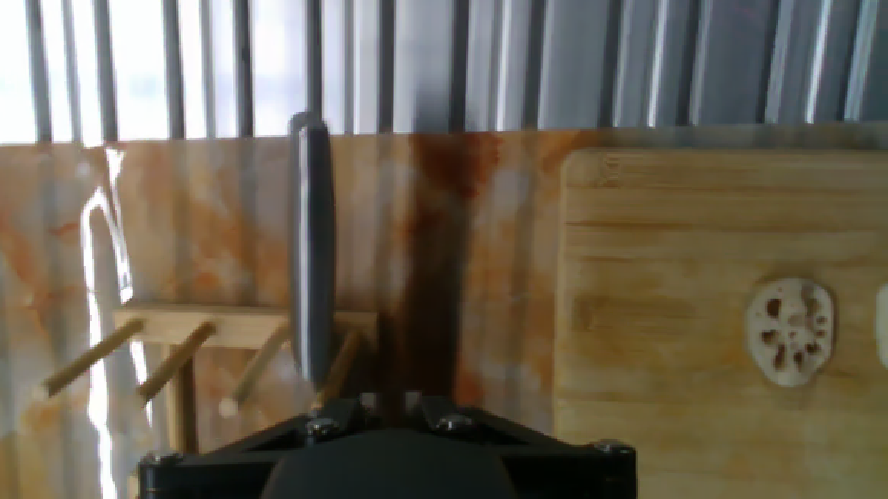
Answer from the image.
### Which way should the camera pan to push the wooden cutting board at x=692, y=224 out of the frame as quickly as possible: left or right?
Left.

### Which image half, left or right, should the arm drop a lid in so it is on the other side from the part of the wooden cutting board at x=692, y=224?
Left.

